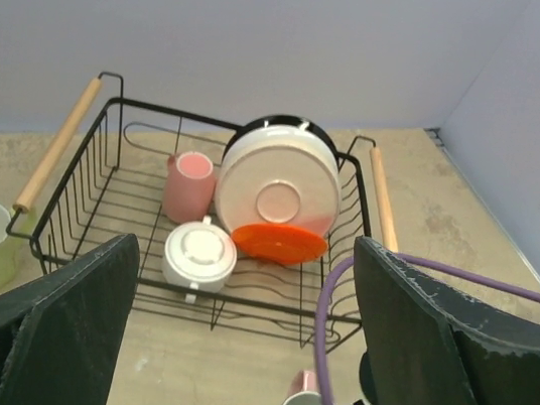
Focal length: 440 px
- Is the handle at (30, 191) less than 0.21 m from where the fingers end?
- No
